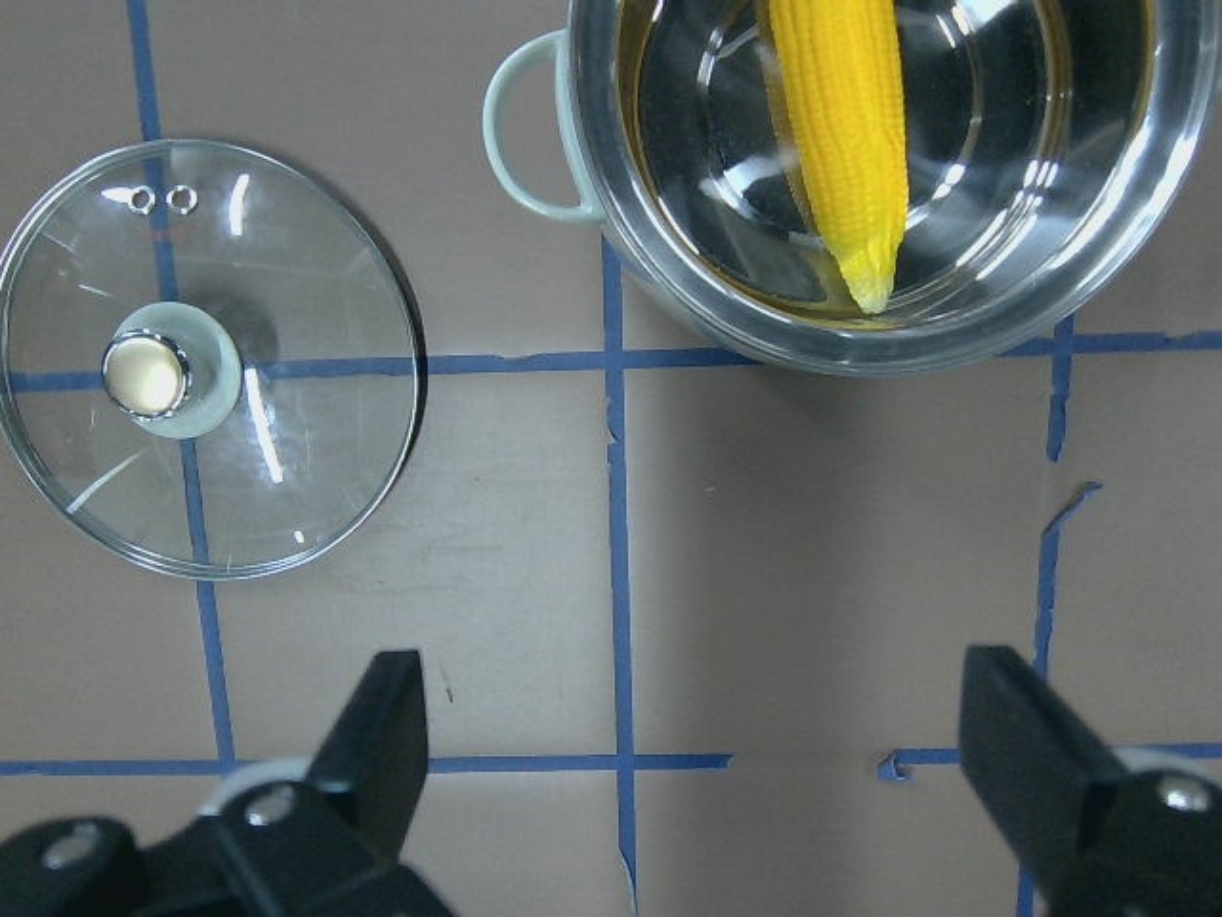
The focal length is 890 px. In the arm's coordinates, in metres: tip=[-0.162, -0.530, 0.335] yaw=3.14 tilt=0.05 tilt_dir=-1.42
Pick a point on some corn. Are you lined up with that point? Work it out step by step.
Corn: pixel (842, 134)
Spot straight below the gripper: (666, 428)
Gap right in the picture: about 0.073 m
Gap up in the picture: about 0.134 m
Picture right, in the arm's axes = (cos(yaw), sin(yaw)) = (cos(3.14), sin(3.14)) = (-1.000, 0.002)
Picture up, in the arm's axes = (-sin(yaw), cos(yaw)) = (-0.002, -1.000)
Move = gap right * picture right + gap up * picture up = 0.073 * (-1.000, 0.002) + 0.134 * (-0.002, -1.000) = (-0.073, -0.134) m
Target = tip + move = (-0.162, -0.530) + (-0.073, -0.134) = (-0.235, -0.664) m
Length of the move = sqrt((-0.073)^2 + (-0.134)^2) = 0.153 m
Lined up (within 0.02 m)? 0.153 >= 0.02, so no
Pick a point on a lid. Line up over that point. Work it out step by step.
Lid: pixel (210, 356)
Spot straight below the gripper: (666, 428)
Gap right in the picture: about -0.233 m
Gap up in the picture: about 0.045 m
Picture right, in the arm's axes = (cos(yaw), sin(yaw)) = (cos(3.14), sin(3.14)) = (-1.000, 0.002)
Picture up, in the arm's axes = (-sin(yaw), cos(yaw)) = (-0.002, -1.000)
Move = gap right * picture right + gap up * picture up = -0.233 * (-1.000, 0.002) + 0.045 * (-0.002, -1.000) = (0.233, -0.045) m
Target = tip + move = (-0.162, -0.530) + (0.233, -0.045) = (0.071, -0.575) m
Length of the move = sqrt(0.233^2 + (-0.045)^2) = 0.237 m
Lined up already (within 0.02 m)? 0.237 >= 0.02, so no
